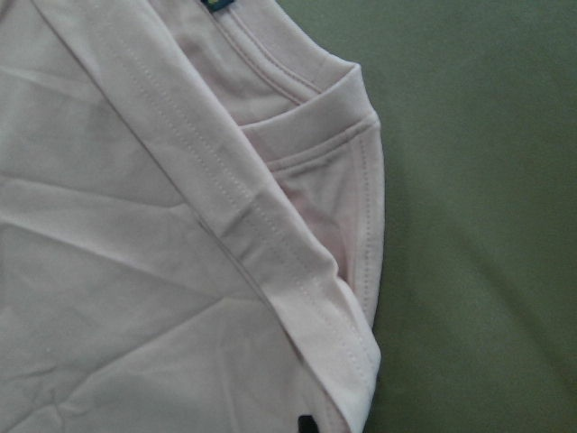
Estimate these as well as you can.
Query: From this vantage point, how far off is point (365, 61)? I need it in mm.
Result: Roughly 164 millimeters
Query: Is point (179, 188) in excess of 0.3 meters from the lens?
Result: No
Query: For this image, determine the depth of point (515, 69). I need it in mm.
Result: Roughly 160 millimeters
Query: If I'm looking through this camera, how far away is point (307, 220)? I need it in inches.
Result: Roughly 6.4 inches
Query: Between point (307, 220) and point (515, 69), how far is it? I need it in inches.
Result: Roughly 3.9 inches
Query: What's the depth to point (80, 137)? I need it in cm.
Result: Roughly 16.7 centimeters
